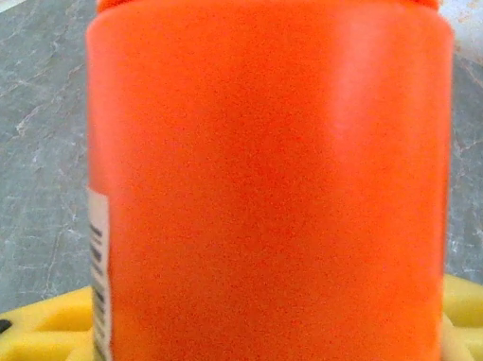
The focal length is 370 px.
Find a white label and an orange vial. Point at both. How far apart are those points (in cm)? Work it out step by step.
White label: at (97, 201), depth ≈ 5.4 cm
Orange vial: at (270, 47), depth ≈ 4.4 cm
Difference across the image ≈ 3.2 cm
Depth difference = 5.4 - 4.4 = 1.0 cm
Distance = sqrt(difference across the image^2 + depth difference^2) = sqrt(3.2^2 + 1.0^2) = 3.4 cm
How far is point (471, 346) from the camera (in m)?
0.057
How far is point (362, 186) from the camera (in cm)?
4.7
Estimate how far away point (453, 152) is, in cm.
45.4
